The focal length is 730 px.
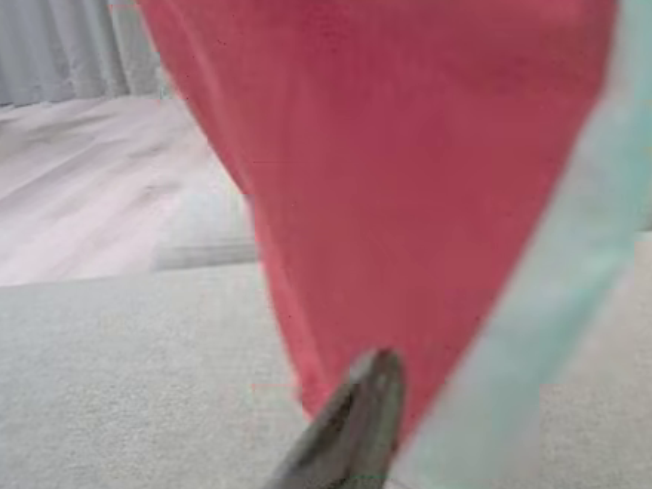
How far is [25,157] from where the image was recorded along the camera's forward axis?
9.579ft

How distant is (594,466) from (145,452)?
7.14 inches

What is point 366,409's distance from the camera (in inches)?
3.78

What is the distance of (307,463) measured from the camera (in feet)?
0.289

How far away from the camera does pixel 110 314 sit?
469 millimetres

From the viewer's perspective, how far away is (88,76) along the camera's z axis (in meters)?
4.125

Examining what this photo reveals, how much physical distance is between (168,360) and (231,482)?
113 millimetres

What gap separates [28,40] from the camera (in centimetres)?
410.7

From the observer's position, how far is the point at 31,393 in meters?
0.387

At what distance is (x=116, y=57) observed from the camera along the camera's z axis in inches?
160.65

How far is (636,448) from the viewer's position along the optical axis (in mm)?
259

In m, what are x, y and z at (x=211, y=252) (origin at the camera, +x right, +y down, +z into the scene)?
(-0.098, 0.009, 0.717)

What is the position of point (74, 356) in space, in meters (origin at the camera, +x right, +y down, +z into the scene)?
(-0.125, 0.059, 0.421)

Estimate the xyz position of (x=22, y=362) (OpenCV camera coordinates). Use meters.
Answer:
(-0.150, 0.062, 0.426)
